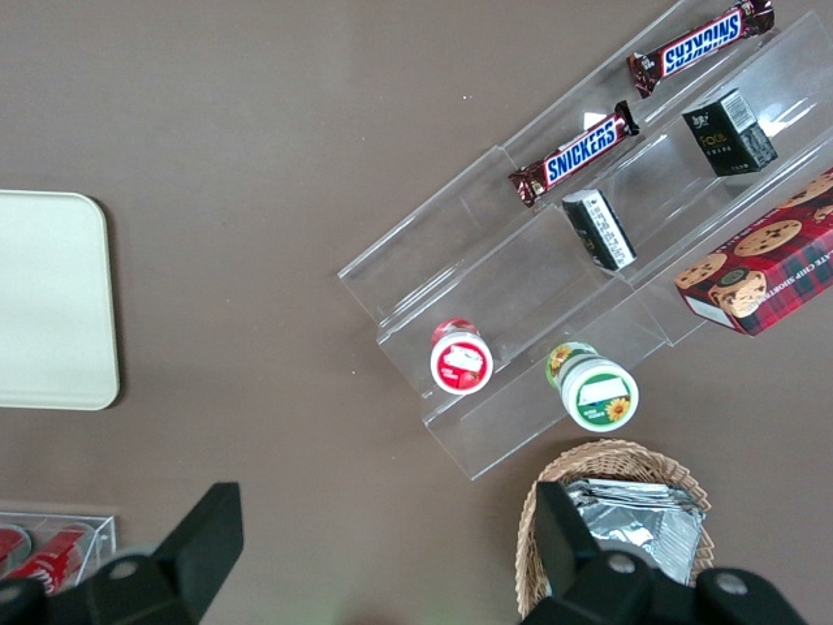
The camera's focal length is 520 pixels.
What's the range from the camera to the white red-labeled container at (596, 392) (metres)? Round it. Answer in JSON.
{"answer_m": 0.37}
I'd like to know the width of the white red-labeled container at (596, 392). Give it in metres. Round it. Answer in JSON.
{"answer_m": 0.05}
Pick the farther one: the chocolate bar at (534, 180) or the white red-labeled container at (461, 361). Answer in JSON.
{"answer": "chocolate bar"}
